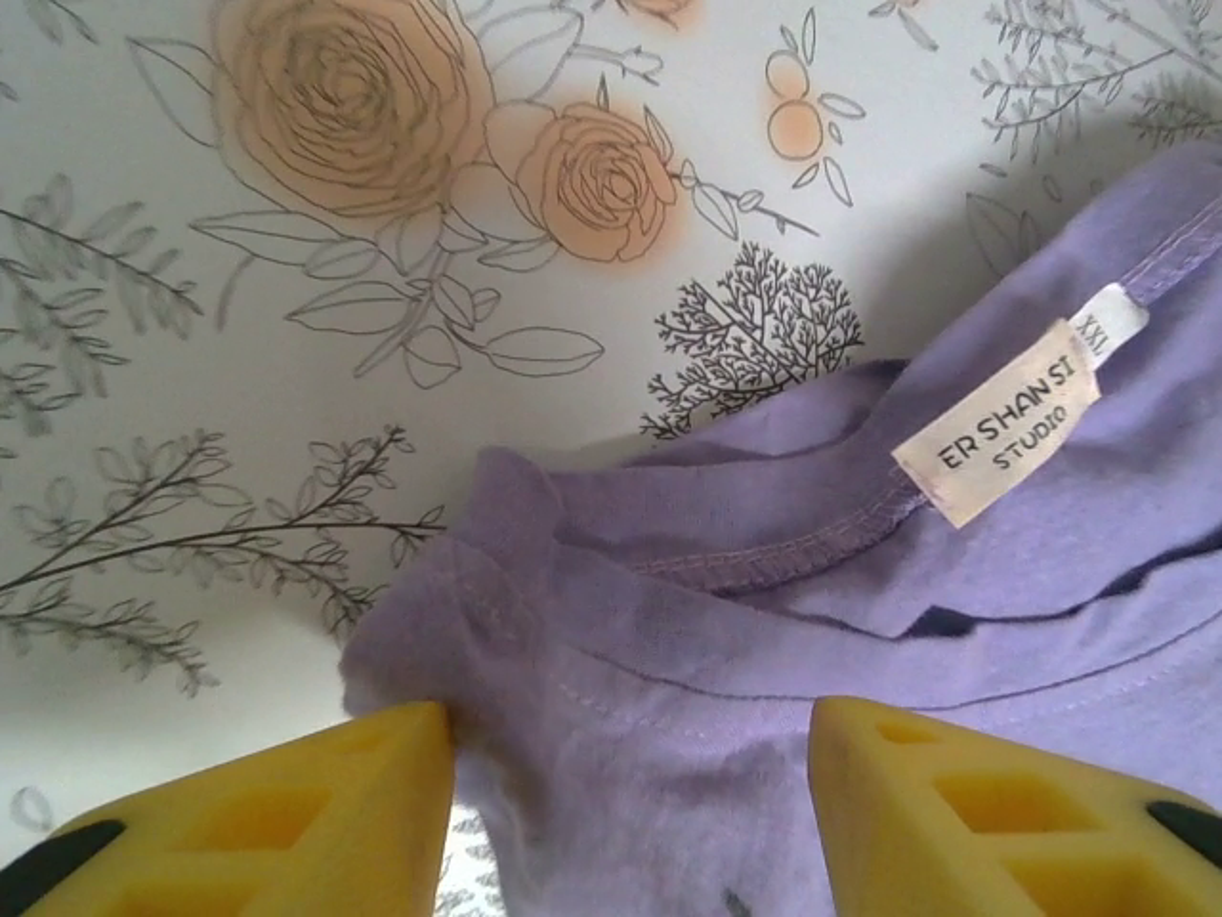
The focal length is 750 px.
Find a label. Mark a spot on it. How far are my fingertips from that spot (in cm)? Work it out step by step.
Where the fingertips would meet: at (631, 732), depth ≈ 9.4 cm
Label: at (1012, 425), depth ≈ 12.4 cm
Ahead = object depth - fingertip depth = 12.4 - 9.4 = 3.0 cm
Right of the fingertips ≈ 6.5 cm
Down from the fingertips ≈ -4.0 cm
Distance = sqrt(ahead^2 + right^2 + down^2) = sqrt(3.0^2 + 6.5^2 + (-4.0)^2) = 8.2 cm
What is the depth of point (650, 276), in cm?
13.2
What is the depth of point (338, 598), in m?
0.116
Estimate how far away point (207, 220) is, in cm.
10.5
